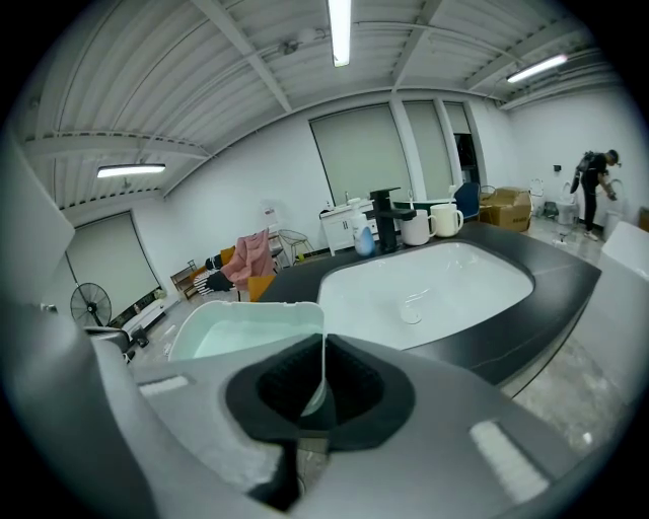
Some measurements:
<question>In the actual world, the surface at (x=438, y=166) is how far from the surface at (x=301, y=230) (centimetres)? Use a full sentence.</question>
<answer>Measured in 3D, the distance from the surface at (x=438, y=166) to the surface at (x=301, y=230) is 307.7 cm.</answer>
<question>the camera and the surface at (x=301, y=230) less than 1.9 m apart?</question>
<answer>no</answer>
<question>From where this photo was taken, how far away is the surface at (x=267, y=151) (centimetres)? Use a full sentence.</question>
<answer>From the lens, the surface at (x=267, y=151) is about 246.6 cm away.</answer>
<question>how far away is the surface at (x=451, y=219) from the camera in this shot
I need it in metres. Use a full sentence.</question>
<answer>In camera coordinates, the surface at (x=451, y=219) has a depth of 0.366 m.</answer>
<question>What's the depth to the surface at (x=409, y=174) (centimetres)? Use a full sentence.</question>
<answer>The distance between the lens and the surface at (x=409, y=174) is 253.7 cm.</answer>
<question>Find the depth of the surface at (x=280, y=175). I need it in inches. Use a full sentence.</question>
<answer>Measured from the camera, the surface at (x=280, y=175) is 103.4 in away.</answer>
